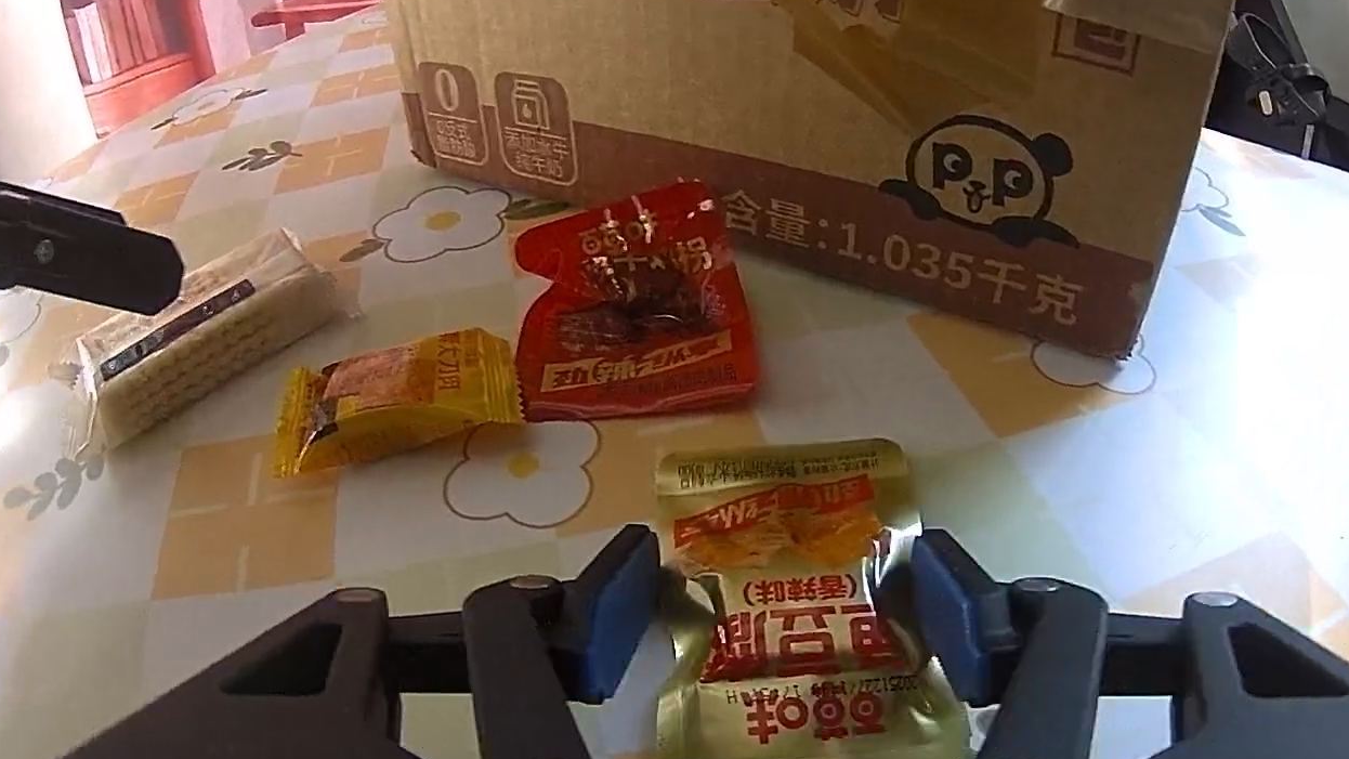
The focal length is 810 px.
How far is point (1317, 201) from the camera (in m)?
0.324
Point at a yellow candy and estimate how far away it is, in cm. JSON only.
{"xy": [400, 403], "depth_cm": 18.5}
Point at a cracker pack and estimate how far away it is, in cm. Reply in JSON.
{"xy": [204, 338], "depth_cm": 20.1}
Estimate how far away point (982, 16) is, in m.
0.180
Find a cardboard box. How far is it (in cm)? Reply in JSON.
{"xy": [787, 91], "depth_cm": 21.9}
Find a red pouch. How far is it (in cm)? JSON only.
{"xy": [641, 328], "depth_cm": 23.2}
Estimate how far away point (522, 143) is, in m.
0.276
